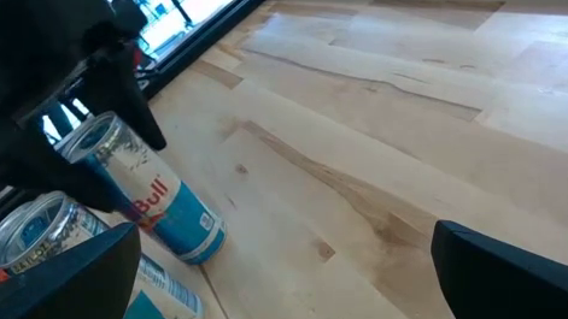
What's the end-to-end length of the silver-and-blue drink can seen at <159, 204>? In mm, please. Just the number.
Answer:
141
